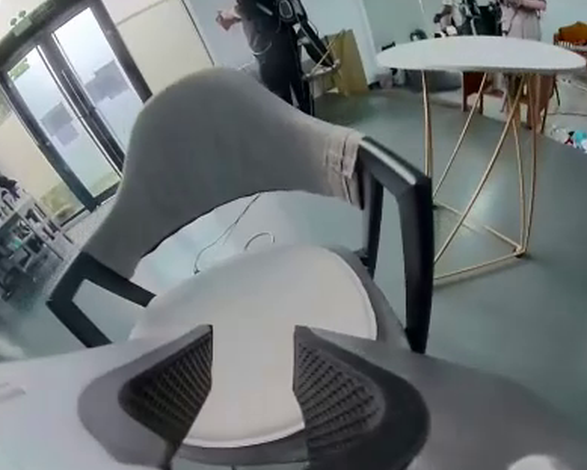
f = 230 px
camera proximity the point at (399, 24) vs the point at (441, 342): The point at (441, 342).
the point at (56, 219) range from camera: 2.3 m.
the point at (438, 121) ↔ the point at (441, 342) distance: 1.8 m.
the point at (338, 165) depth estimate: 0.3 m.
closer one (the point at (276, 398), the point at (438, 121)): The point at (276, 398).
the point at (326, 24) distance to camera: 2.3 m.
